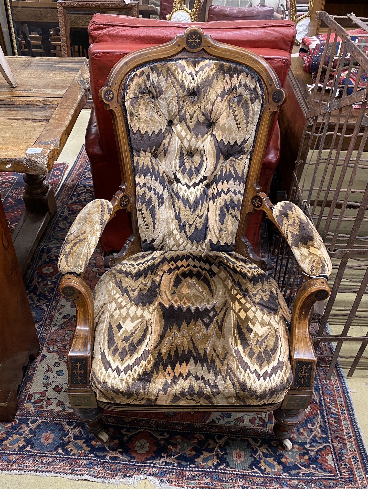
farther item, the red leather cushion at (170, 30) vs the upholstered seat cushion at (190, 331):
The red leather cushion.
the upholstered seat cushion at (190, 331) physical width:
0.50 m.
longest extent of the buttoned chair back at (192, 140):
0.62 m.
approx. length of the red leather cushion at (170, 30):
0.65 m.
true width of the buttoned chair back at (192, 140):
0.42 m.
